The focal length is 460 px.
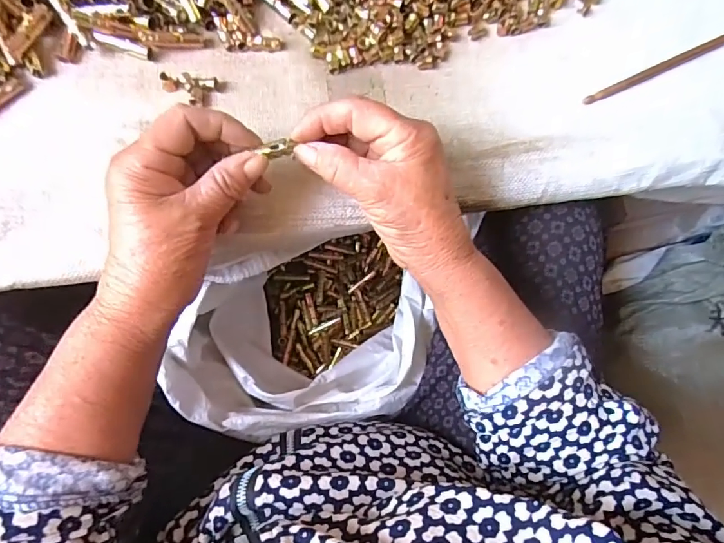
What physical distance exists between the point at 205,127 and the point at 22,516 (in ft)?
0.724

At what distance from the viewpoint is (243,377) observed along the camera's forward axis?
446 millimetres

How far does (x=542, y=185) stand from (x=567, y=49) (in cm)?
12.1

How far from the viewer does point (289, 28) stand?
36.3cm

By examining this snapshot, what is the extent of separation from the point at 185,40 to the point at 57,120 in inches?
4.11

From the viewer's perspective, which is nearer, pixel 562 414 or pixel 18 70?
pixel 562 414

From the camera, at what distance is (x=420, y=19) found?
1.183 feet

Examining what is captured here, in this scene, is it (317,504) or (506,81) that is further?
(506,81)

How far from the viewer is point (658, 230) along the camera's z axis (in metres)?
0.620

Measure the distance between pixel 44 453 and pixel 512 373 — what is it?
26.5cm

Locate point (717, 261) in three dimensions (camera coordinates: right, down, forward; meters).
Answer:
(0.475, -0.013, 0.568)

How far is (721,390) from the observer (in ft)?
1.837

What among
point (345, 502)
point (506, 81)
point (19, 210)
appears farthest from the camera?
point (506, 81)

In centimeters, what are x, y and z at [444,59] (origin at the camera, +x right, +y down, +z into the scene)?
(6.6, -16.3, 36.5)

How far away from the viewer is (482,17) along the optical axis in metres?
0.371

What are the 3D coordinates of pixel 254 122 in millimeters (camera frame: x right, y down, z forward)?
(-75, -106, 347)

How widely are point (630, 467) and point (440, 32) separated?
0.338 m

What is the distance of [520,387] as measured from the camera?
0.920 ft

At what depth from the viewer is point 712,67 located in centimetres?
36.3

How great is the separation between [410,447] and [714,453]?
516mm

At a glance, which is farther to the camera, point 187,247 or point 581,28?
point 581,28

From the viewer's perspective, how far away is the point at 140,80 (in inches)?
13.92

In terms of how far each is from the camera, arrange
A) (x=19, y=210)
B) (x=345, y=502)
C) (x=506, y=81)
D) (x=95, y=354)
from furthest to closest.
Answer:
1. (x=506, y=81)
2. (x=19, y=210)
3. (x=345, y=502)
4. (x=95, y=354)
